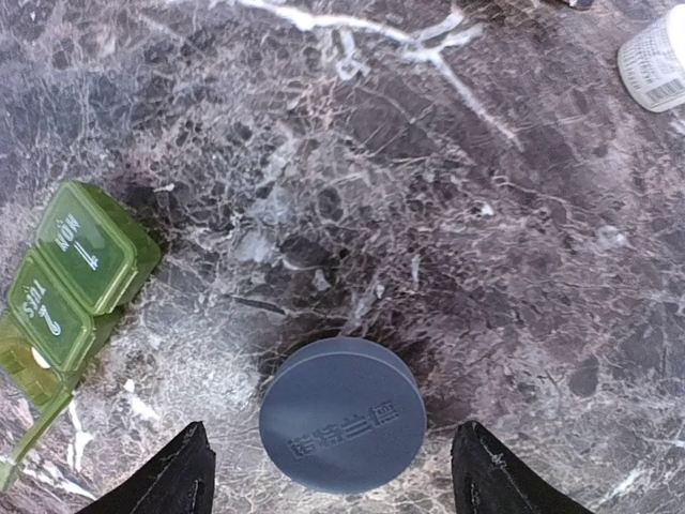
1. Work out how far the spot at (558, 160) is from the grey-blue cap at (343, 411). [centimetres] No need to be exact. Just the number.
11
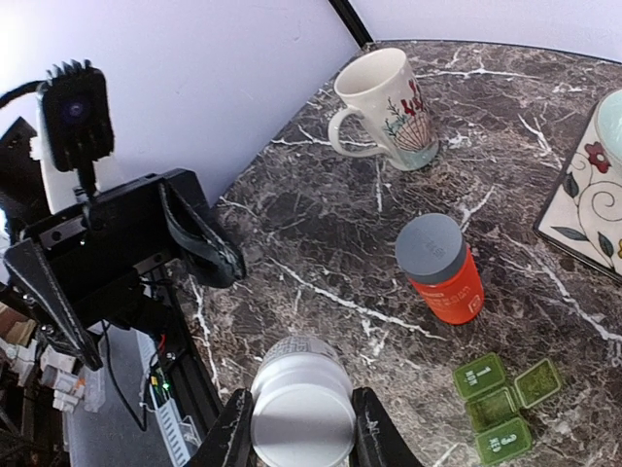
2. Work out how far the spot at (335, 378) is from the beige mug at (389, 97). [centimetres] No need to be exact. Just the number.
31
